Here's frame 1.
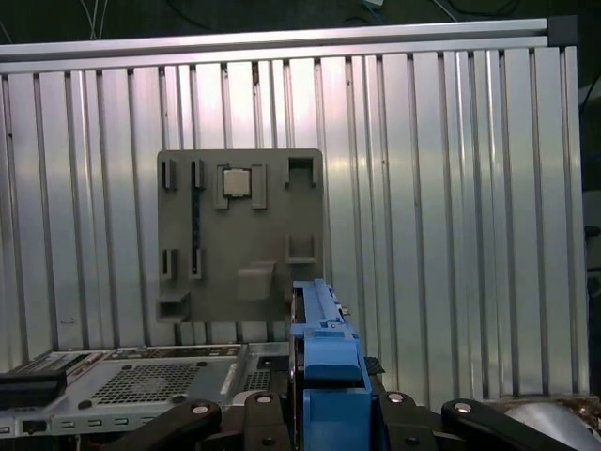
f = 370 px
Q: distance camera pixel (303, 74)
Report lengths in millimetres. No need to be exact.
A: 474mm.
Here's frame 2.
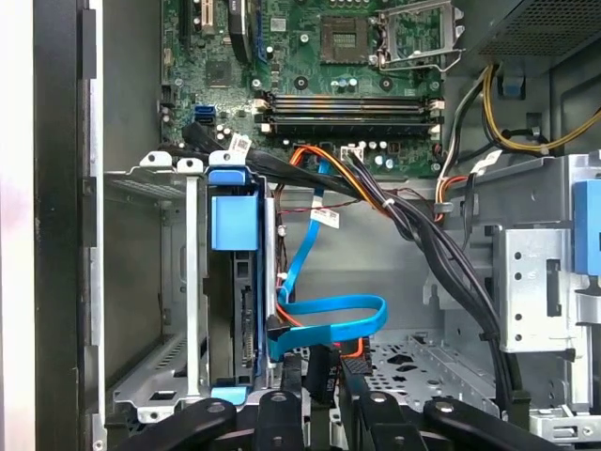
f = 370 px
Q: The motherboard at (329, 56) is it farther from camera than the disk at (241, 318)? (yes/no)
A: Yes.
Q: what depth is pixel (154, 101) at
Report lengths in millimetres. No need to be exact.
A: 297mm.
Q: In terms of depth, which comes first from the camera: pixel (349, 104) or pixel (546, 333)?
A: Pixel (546, 333).
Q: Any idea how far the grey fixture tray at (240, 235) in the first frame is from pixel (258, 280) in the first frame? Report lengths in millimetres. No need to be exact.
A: 147mm.
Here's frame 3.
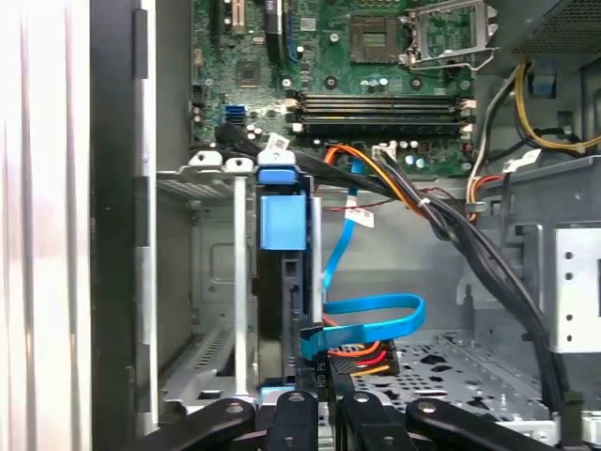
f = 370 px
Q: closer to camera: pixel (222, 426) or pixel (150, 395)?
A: Pixel (222, 426).
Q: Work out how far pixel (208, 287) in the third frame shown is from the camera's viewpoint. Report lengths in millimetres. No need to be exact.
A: 332mm.
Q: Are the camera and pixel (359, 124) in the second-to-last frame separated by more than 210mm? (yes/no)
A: Yes.
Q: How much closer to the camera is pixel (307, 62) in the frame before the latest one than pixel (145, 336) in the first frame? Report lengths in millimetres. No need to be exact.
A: 155mm.
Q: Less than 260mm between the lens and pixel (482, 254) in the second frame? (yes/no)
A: No.
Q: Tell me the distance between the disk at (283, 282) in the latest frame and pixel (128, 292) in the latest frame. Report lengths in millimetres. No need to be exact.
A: 71mm.
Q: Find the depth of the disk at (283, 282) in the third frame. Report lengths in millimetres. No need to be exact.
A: 185mm.
